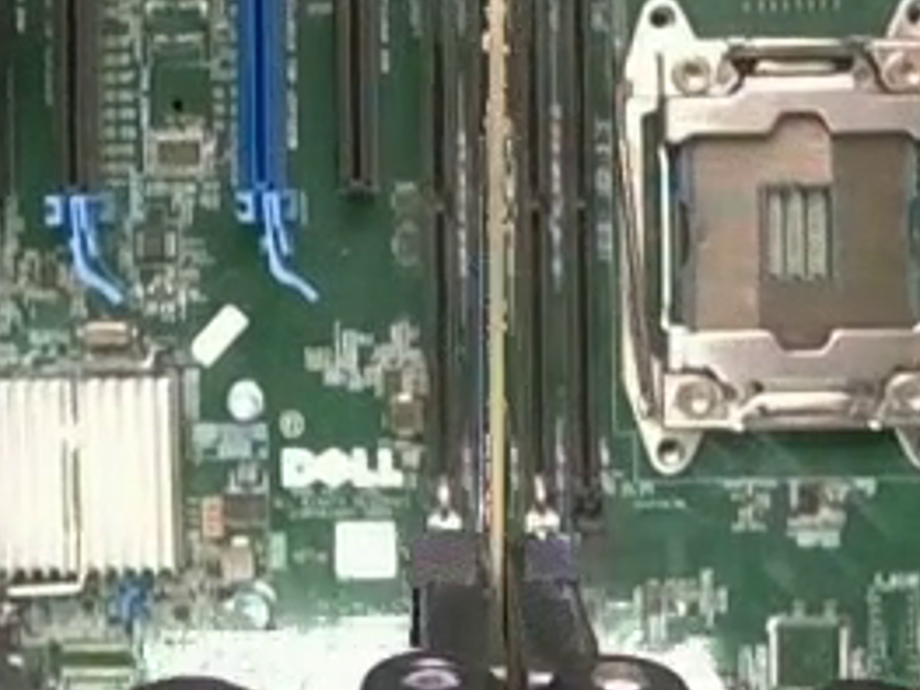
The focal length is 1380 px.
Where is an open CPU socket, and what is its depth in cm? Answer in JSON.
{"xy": [795, 225], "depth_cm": 30.2}
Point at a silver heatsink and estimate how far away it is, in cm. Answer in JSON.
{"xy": [78, 474], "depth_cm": 30.2}
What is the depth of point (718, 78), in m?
0.30
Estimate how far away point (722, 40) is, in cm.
30.2
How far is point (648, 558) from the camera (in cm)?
30.4
